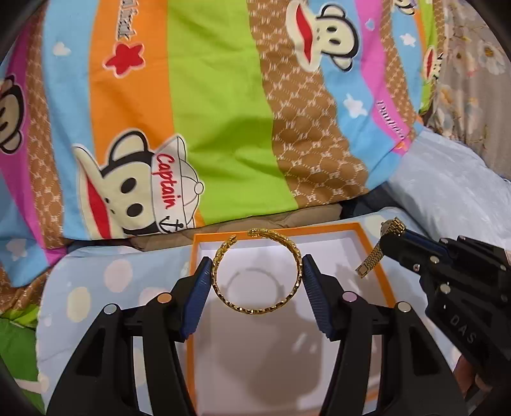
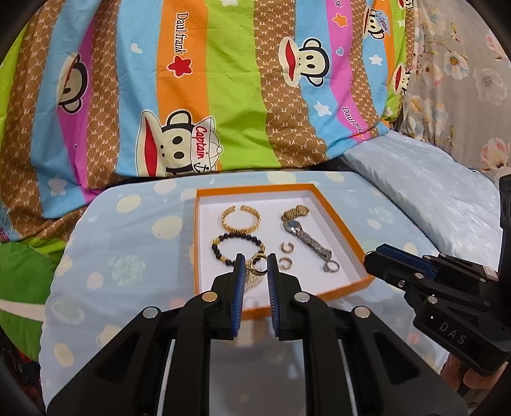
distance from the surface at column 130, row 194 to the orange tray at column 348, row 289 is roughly 397 millimeters
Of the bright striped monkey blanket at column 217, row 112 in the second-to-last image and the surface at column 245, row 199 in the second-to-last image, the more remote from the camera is the surface at column 245, row 199 in the second-to-last image.
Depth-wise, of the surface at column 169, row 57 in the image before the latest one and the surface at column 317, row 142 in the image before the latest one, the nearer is the surface at column 169, row 57 in the image before the latest one.
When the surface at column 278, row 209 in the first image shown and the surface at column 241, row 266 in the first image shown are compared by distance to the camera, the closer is the surface at column 241, row 266 in the first image shown.
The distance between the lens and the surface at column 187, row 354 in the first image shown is 129 millimeters.
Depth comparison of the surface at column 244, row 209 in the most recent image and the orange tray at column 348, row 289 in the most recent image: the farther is the surface at column 244, row 209 in the most recent image.
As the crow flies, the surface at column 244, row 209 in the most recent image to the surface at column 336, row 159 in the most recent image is 344 millimeters.
